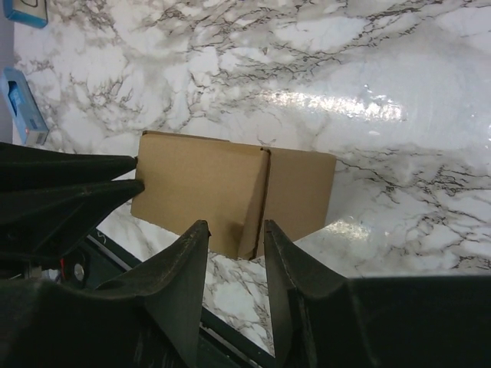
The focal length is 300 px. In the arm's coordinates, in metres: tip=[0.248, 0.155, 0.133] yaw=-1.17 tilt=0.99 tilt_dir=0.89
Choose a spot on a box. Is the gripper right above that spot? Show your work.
Box: pixel (232, 185)
Going straight down, the gripper lands at: (249, 222)
Offset right in the picture ~ -0.010 m
Offset up in the picture ~ 0.020 m
Picture right, in the arm's axes = (cos(yaw), sin(yaw)) = (cos(-1.17), sin(-1.17)) = (0.390, -0.921)
Picture up, in the arm's axes = (-sin(yaw), cos(yaw)) = (0.921, 0.390)
Move = offset right * picture right + offset up * picture up = -0.010 * (0.390, -0.921) + 0.020 * (0.921, 0.390) = (0.015, 0.017) m
New position = tip + move = (0.248, 0.155) + (0.015, 0.017) = (0.263, 0.172) m
Distance to move = sqrt(0.015**2 + 0.017**2) = 0.023 m
Lined up (within 0.02 m)? 0.023 >= 0.02, so no
